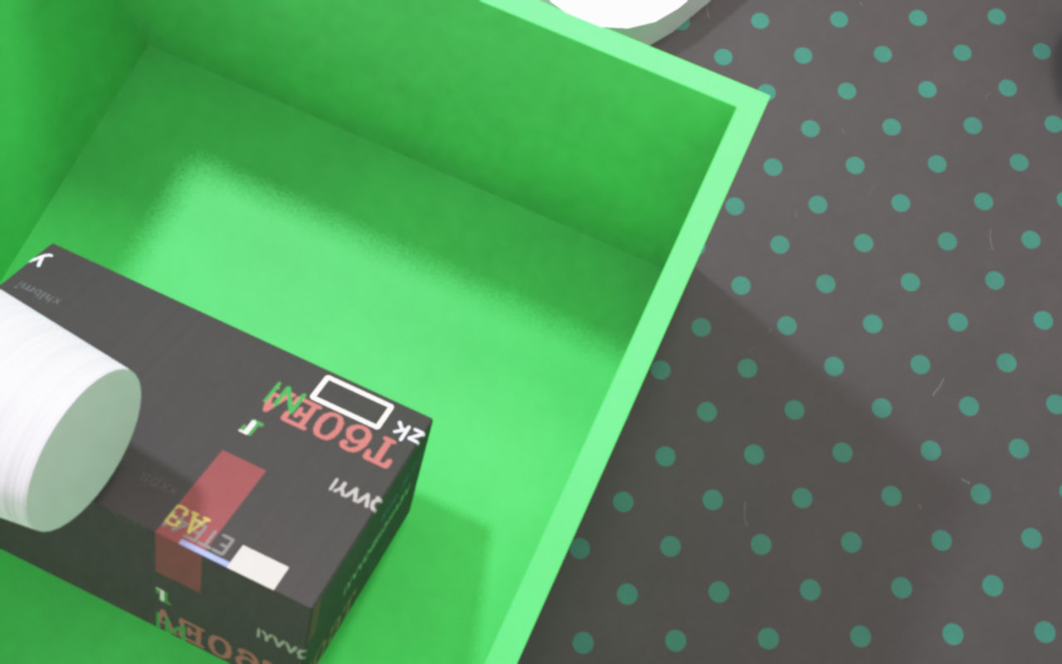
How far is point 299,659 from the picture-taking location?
15.56 inches

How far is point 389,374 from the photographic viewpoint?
0.504m

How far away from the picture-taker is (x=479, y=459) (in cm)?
49.4

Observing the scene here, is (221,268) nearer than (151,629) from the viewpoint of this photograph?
No

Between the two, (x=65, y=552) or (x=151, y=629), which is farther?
(x=151, y=629)

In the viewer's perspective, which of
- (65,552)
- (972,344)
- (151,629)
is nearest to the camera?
(65,552)

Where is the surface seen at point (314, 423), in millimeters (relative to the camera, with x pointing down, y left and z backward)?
(35, 83, -425)

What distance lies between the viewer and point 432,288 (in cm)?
51.6

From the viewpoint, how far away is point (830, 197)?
532mm

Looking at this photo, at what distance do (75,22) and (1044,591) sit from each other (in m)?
0.495

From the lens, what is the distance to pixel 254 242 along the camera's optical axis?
52.1cm

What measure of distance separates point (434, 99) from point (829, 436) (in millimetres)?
232

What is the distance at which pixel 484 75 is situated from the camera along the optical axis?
417 mm

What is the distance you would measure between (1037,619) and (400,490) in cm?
28.3

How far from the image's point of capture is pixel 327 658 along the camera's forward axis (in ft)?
1.545

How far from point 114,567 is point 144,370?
7.4cm

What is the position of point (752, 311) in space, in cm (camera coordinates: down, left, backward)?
(-1.0, -10.4, -51.6)

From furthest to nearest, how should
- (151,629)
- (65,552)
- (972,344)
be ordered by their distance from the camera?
1. (972,344)
2. (151,629)
3. (65,552)

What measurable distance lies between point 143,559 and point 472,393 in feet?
0.543

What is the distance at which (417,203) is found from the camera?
52.7 centimetres

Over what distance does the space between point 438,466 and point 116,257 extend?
0.601 ft

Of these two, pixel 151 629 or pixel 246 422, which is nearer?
pixel 246 422

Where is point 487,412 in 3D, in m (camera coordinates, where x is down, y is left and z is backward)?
(0.037, 0.020, -0.500)
